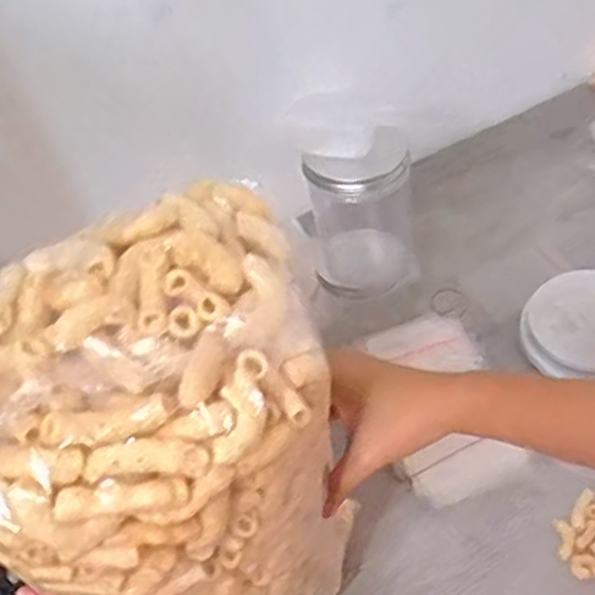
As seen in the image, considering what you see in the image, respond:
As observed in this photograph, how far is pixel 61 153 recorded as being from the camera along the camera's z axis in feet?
2.677

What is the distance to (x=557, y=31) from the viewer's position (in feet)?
3.825

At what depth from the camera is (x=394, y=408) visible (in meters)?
0.428

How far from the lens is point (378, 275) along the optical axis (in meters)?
0.733

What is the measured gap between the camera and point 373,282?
0.731 metres

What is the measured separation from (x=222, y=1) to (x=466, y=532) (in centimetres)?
55.4

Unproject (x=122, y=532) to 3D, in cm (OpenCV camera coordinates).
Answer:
(-6.8, 9.6, 31.3)

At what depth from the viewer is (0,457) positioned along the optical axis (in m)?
0.310

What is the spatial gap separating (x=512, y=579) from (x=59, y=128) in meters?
0.608

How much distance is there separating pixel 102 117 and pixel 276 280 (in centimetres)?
53.2

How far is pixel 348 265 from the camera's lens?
730 mm

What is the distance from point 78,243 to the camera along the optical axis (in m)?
0.357

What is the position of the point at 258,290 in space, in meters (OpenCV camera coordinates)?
(-0.015, -0.002, 0.342)

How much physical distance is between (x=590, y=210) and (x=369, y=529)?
0.539 metres

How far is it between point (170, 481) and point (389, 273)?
0.470 m

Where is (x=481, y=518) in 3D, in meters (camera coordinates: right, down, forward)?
(0.172, 0.206, 0.662)

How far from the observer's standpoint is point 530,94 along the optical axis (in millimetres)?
1323

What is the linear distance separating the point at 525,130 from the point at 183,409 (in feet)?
2.549
